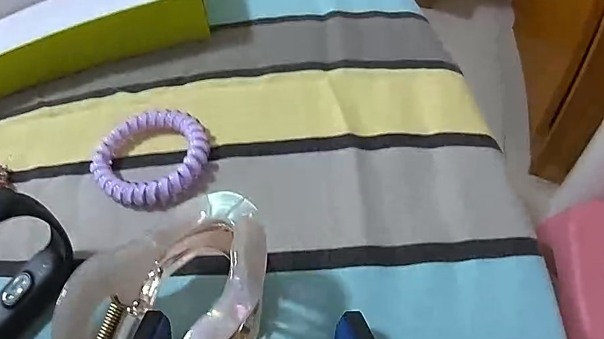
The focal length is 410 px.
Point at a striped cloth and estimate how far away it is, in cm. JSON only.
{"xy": [335, 106], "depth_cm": 17.6}
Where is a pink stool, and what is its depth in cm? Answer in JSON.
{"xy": [592, 246], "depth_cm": 43.6}
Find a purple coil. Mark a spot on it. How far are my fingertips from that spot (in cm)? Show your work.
Where the fingertips would meet: pixel (253, 332), depth ≈ 12.9 cm
Purple coil: pixel (159, 192), depth ≈ 15.8 cm
Ahead = object depth − fingertip depth = 15.8 − 12.9 = 2.9 cm
Right of the fingertips ≈ -3.7 cm
Down from the fingertips ≈ -4.7 cm
Distance = √(ahead² + right² + down²) = √(2.9² + (-3.7)² + (-4.7)²) = 6.6 cm
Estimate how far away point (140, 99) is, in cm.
19.8
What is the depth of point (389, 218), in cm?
14.4
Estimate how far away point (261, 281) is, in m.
0.112
